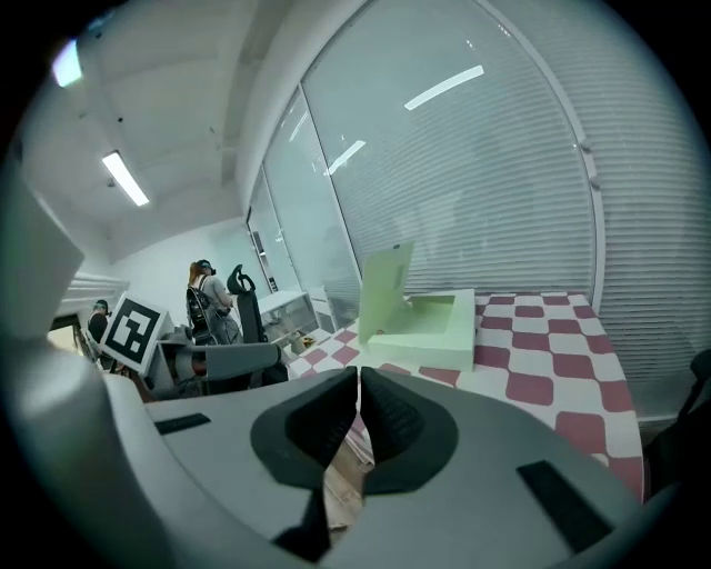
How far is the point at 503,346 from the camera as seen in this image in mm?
285

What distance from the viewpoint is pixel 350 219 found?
95.7cm

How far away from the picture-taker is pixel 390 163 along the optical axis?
642mm

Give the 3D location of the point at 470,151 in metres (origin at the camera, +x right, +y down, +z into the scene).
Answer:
(0.382, -0.447, 0.410)

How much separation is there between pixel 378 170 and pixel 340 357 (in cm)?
80.2

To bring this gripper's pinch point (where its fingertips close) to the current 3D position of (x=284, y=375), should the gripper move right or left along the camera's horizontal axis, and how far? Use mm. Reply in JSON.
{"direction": "left", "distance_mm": 434}

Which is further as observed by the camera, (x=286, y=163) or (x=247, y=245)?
(x=247, y=245)

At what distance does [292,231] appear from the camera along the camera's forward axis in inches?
62.34

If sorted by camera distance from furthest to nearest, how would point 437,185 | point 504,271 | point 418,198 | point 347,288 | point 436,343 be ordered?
point 347,288 → point 418,198 → point 437,185 → point 504,271 → point 436,343

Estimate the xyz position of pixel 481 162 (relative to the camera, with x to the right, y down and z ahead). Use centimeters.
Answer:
(41.0, -40.1, 40.2)

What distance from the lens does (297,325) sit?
228.3 cm

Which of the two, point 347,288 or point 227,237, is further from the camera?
point 227,237

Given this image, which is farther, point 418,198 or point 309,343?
point 309,343

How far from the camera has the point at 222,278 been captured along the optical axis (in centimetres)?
299.5

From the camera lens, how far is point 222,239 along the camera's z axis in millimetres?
2987

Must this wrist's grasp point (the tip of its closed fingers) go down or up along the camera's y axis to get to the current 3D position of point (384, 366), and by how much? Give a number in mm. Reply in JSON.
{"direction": "down", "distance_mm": 145}

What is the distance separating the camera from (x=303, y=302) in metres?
1.990

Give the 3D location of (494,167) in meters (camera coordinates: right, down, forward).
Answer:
(0.442, -0.376, 0.379)

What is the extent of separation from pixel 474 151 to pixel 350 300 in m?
1.114

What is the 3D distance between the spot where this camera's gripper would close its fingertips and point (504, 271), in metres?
0.655

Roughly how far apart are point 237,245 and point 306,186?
303.4 cm

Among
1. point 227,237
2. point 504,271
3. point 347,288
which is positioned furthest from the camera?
point 227,237

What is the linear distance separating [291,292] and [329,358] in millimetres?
1787

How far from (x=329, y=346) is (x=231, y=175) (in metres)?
4.359

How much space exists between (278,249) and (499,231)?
2.259 meters

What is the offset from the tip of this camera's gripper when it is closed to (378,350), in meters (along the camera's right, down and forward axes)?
(0.059, 0.110, 0.287)

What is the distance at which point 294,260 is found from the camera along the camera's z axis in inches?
70.67
